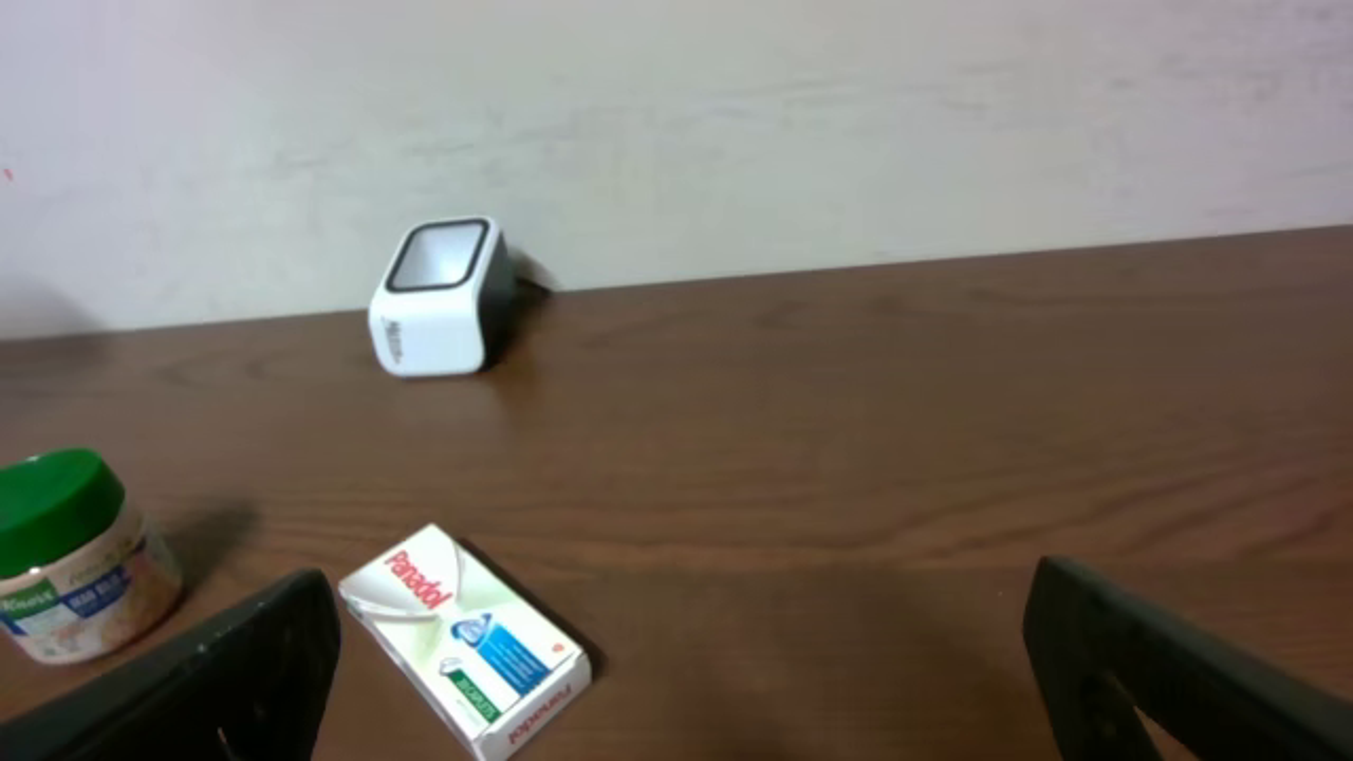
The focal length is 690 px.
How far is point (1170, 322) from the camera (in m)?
0.443
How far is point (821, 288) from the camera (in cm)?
55.9
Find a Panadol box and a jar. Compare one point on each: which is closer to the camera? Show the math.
Panadol box: pixel (495, 666), depth ≈ 26.1 cm
Jar: pixel (91, 580), depth ≈ 30.5 cm
Depths: 26.1 < 30.5
Closer: Panadol box
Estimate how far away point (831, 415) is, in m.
0.409
